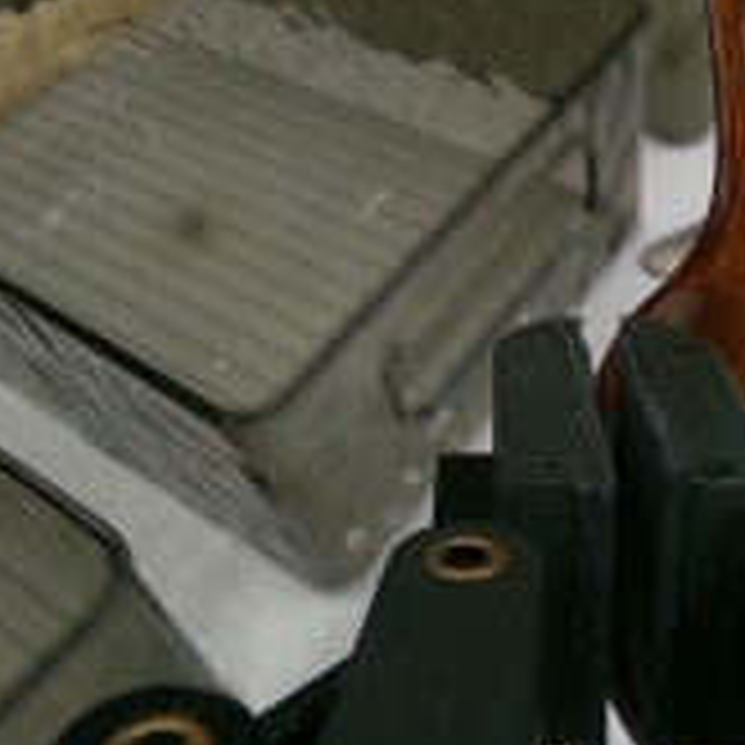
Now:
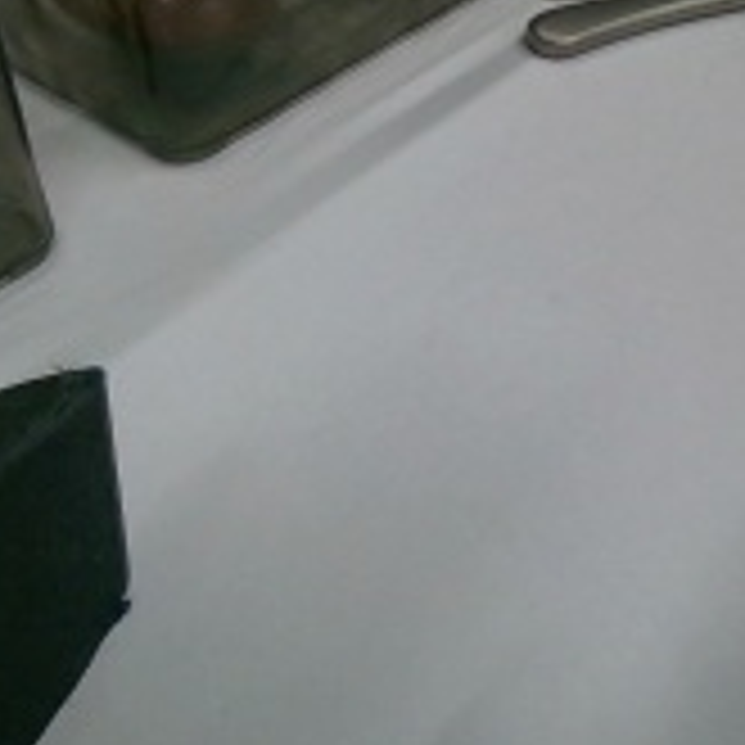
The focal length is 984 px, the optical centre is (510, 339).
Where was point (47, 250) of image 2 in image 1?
hidden
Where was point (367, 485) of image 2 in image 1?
out of view
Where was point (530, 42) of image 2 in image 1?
hidden
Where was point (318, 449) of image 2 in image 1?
out of view
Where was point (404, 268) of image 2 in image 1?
hidden
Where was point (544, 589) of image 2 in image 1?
out of view
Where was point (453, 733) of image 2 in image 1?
out of view
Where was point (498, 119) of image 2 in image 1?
hidden
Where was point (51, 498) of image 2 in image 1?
on the gripper
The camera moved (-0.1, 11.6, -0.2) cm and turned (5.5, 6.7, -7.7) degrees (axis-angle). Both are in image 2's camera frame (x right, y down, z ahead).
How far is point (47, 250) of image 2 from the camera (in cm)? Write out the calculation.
Match in image 1: hidden, so can't triangulate
Depth by eye ≈ 20.2 cm
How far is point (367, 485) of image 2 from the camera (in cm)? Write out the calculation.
Match in image 1: out of view, so can't triangulate
Depth by eye ≈ 17.1 cm
